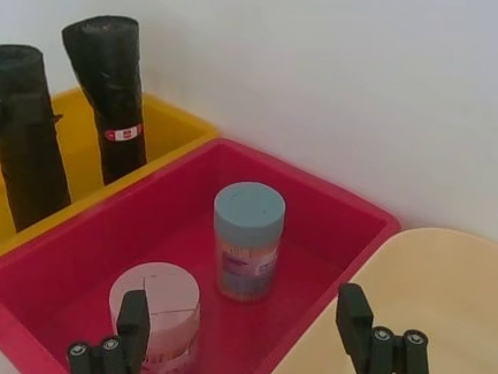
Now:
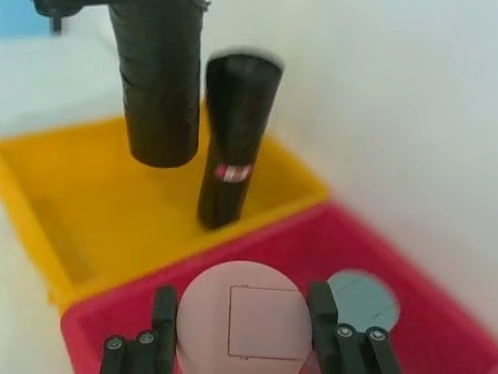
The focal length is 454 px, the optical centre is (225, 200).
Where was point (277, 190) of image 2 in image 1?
[175, 145]
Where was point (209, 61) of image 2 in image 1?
[65, 30]
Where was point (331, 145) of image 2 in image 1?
[208, 87]
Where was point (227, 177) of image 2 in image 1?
[118, 136]
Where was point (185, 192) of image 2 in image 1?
[92, 171]
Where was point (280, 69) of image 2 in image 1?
[135, 21]
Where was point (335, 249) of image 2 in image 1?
[235, 178]
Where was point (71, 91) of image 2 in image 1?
out of view
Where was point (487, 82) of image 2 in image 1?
out of view
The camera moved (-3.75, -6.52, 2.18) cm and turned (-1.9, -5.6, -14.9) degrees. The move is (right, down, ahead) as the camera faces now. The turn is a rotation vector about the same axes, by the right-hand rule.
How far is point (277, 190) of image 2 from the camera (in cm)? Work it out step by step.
Match in image 1: (175, 145)
Lens distortion: small
With the camera's turn undone = (175, 145) rotated by (1.9, 5.6, 14.9) degrees = (237, 125)
Disparity in y = 125 - 190 = -65 px
Pixels from centre = 125 - 200 = -75 px
Depth = (focal length * move down - pixels from centre * move ahead) / disparity = (454 * (-6.52) - (-75) * 2.18) / (-65) = (-2960.08 - (-163.5)) / (-65) = -2796.58 / (-65) = 43.0 cm
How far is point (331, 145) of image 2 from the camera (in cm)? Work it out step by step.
Match in image 1: (208, 87)
Lens distortion: small
With the camera's turn undone = (208, 87) rotated by (1.9, 5.6, 14.9) degrees = (284, 76)
Disparity in y = 76 - 145 = -69 px
Pixels from centre = 76 - 200 = -124 px
Depth = (focal length * move down - pixels from centre * move ahead) / disparity = (454 * (-6.52) - (-124) * 2.18) / (-69) = (-2960.08 - (-270.32)) / (-69) = -2689.76 / (-69) = 39.0 cm
